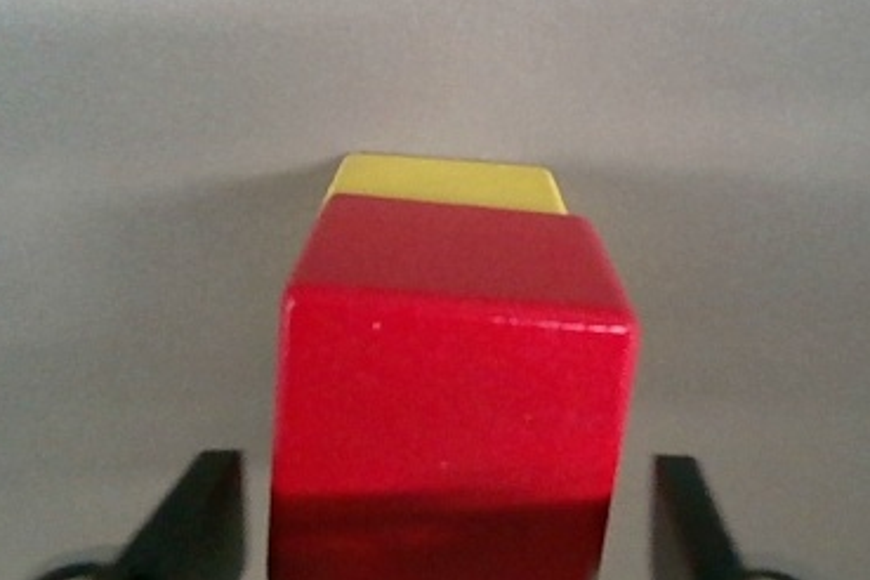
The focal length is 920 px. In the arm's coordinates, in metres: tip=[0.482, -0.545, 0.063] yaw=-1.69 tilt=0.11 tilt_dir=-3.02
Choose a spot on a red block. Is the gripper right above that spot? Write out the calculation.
Red block: at (458, 338)
Spot straight below the gripper: (446, 530)
Offset right in the picture ≈ 0.003 m
Offset up in the picture ≈ 0.047 m
Picture right, in the arm's axes = (cos(yaw), sin(yaw)) = (cos(-1.69), sin(-1.69)) = (-0.119, -0.993)
Picture up, in the arm's axes = (-sin(yaw), cos(yaw)) = (0.993, -0.119)
Move = offset right × picture right + offset up × picture up = 0.003 × (-0.119, -0.993) + 0.047 × (0.993, -0.119) = (0.046, -0.009) m
New position = tip + move = (0.482, -0.545) + (0.046, -0.009) = (0.528, -0.554) m
Distance to move = √(0.046² + (-0.009)²) = 0.047 m
Lined up (within 0.02 m)? 0.047 ≥ 0.02, so no
